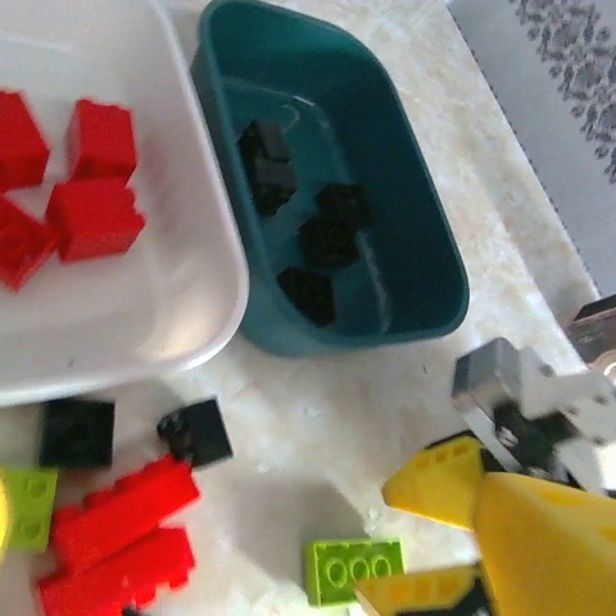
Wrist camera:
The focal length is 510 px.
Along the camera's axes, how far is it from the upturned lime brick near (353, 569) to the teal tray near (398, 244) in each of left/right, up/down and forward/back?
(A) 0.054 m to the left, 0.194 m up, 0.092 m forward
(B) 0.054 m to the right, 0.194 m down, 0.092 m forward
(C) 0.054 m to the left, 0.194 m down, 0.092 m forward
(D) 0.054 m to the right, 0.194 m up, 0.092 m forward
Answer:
D
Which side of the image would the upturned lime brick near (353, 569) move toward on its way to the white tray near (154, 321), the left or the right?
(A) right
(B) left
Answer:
B
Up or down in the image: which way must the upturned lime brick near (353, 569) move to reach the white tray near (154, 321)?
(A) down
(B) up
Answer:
B
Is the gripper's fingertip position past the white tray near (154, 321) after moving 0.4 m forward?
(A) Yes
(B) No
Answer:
A
